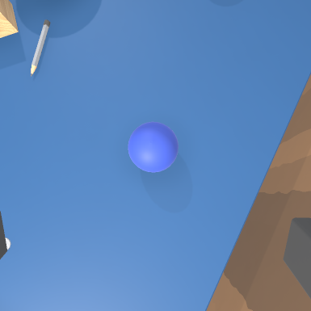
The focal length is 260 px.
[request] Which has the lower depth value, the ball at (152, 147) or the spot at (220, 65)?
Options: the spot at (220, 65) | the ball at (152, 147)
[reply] the ball at (152, 147)
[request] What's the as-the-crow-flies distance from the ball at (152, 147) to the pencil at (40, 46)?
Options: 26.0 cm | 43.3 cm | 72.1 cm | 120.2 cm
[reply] 26.0 cm
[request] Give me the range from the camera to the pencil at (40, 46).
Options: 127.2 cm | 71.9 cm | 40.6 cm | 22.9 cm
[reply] 40.6 cm
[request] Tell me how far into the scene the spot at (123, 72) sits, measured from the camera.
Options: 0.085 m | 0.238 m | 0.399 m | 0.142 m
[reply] 0.399 m
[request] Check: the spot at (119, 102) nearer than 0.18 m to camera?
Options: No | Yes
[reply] No
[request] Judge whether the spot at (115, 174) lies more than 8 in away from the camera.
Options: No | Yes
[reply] Yes
